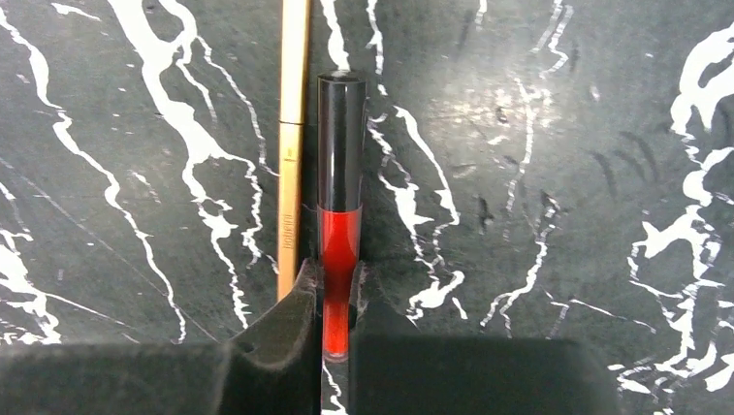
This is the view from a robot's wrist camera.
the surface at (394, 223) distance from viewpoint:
14 centimeters
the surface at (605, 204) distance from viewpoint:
14 centimeters
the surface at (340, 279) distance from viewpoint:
13 centimeters
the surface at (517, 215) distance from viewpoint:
14 centimeters
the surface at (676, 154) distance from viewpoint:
13 centimeters
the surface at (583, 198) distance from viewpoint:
14 centimeters
